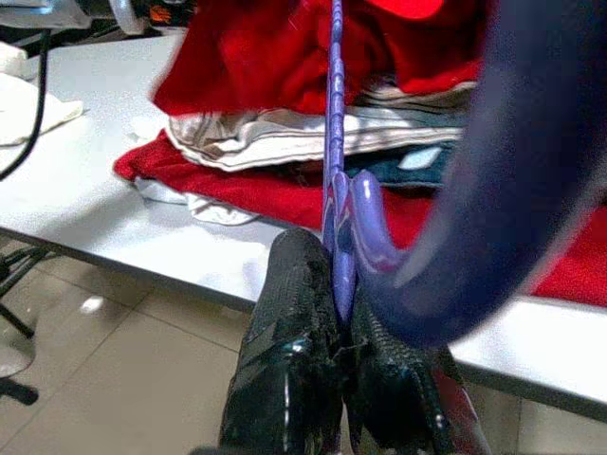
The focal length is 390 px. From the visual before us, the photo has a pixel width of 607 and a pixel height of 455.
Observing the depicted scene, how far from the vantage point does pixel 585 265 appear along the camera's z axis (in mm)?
189

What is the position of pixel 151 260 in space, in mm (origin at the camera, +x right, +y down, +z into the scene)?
(-114, 28, 288)

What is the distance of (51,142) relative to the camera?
522 millimetres

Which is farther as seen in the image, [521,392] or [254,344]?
[521,392]

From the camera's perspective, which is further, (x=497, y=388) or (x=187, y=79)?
(x=187, y=79)

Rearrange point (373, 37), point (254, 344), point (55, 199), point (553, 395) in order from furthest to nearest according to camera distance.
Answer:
point (55, 199) → point (373, 37) → point (553, 395) → point (254, 344)

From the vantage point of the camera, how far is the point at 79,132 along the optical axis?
20.78 inches

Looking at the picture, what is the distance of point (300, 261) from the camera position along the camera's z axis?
0.237 ft

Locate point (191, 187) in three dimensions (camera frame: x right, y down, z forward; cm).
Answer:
(-8.8, -2.9, 30.2)

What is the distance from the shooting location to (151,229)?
31.6cm

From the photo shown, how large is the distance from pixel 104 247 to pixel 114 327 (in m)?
1.001

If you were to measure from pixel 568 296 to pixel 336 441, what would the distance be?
0.589 feet

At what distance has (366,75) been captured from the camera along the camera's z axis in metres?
0.258

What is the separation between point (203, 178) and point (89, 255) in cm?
11.7

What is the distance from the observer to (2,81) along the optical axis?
1.912 ft

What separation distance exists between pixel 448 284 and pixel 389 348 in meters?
0.016

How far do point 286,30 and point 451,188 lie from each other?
22.5 centimetres

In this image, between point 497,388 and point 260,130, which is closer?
point 497,388

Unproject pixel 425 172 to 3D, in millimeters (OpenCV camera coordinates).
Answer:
(77, -31, 234)

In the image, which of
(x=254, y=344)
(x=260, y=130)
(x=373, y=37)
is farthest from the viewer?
(x=260, y=130)

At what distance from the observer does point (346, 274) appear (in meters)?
0.075

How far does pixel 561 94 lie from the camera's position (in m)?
0.038

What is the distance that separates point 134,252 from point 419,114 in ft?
0.780
